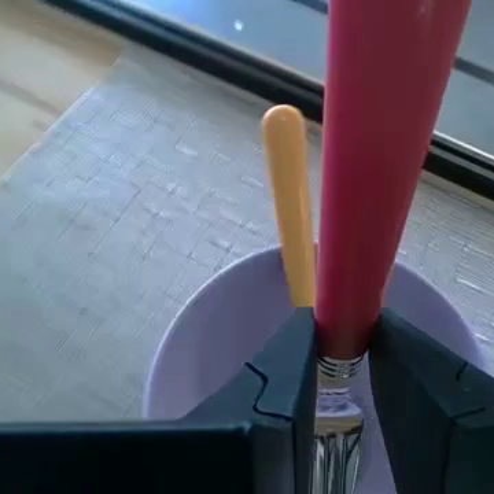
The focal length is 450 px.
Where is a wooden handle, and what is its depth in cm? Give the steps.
Pixel: (283, 118)
Edges: (274, 207), (309, 205)
Span in pixels = √((309 − 274)² + (207 − 205)²) = 35 px
Real span ≈ 1.4 cm
Depth = focal length × real span ÷ span in pixels = 450 × 1.4 ÷ 35 = 18.0 cm
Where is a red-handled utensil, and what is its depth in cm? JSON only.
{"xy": [395, 39], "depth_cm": 5.1}
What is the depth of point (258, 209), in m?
0.314
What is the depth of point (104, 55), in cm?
37.0
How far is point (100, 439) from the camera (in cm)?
3.5
